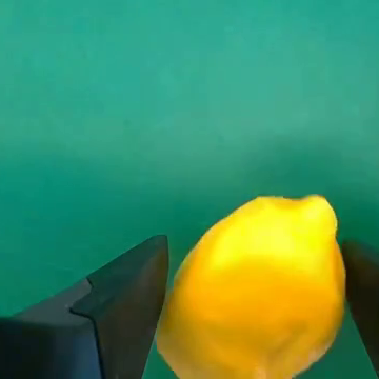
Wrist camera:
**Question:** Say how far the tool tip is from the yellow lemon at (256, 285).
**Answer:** About 1.0 inches from the yellow lemon at (256, 285).

